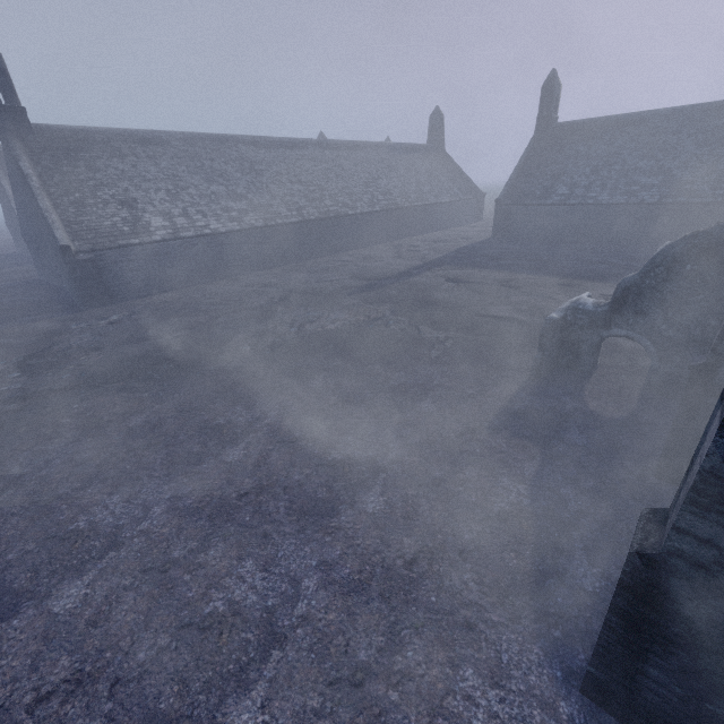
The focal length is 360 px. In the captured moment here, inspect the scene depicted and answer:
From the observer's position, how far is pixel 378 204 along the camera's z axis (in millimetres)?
33406

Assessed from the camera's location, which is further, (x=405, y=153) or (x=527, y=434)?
(x=405, y=153)

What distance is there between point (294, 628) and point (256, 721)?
0.94m

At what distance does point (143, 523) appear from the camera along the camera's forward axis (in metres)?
6.39

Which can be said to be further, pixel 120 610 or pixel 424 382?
pixel 424 382

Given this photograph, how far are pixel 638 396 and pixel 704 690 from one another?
24.9 feet

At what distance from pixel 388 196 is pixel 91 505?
34.6 meters

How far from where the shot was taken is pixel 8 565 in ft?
19.0

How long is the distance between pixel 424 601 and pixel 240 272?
78.9ft

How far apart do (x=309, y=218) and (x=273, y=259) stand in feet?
14.5

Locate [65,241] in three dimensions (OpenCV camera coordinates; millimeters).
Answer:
(-14637, -5939, 17844)

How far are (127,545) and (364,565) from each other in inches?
156

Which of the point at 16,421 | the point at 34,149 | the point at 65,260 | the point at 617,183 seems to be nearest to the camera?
the point at 16,421

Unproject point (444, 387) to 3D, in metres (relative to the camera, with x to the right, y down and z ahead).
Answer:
(2.26, 0.70, 9.99)

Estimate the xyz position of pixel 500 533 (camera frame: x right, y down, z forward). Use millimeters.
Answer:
(2233, 2761, 5832)

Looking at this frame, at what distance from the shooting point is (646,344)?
8.95m

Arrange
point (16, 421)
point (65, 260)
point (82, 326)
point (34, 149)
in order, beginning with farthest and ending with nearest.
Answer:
point (34, 149) → point (65, 260) → point (82, 326) → point (16, 421)

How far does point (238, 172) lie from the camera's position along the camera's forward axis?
2656cm

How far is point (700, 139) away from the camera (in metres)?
25.6

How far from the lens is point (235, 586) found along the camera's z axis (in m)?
5.28

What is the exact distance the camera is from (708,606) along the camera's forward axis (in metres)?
2.76

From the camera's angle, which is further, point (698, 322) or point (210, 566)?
point (698, 322)

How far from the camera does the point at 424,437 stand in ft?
26.6
